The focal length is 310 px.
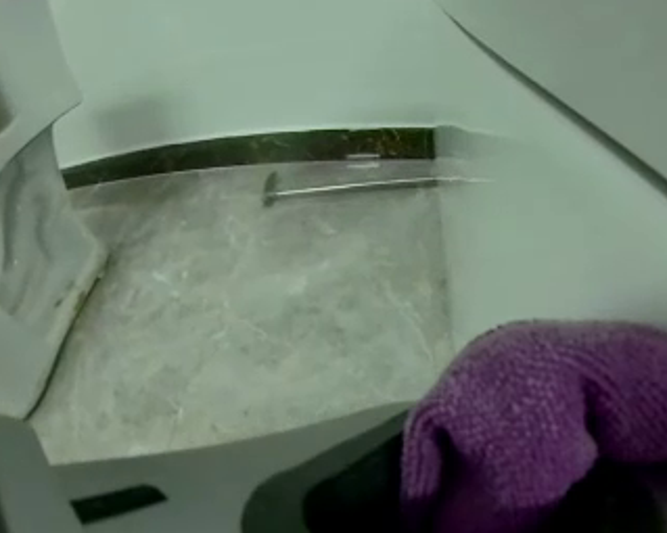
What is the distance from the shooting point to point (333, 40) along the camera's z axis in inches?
26.25

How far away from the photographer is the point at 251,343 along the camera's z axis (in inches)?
22.49

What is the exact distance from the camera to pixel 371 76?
27.91 inches

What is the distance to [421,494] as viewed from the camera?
0.070 metres

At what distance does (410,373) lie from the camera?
1.529ft

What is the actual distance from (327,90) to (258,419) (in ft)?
2.398

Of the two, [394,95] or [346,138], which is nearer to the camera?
[394,95]

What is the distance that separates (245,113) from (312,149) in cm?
21.0

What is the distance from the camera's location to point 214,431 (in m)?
0.484

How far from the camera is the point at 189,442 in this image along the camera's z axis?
18.98 inches

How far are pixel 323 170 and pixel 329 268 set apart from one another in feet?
1.205

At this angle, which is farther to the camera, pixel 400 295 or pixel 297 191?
pixel 297 191

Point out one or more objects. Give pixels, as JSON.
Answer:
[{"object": "purple knitted cloth", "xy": [567, 416]}]

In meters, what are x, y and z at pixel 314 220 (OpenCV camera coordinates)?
(-0.045, -0.105, 0.750)

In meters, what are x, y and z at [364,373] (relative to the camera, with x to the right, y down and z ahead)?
(0.043, 0.165, 0.487)

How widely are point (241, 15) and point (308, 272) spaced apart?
623 millimetres

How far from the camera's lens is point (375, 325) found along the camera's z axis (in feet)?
1.758

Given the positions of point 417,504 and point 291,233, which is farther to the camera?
point 291,233
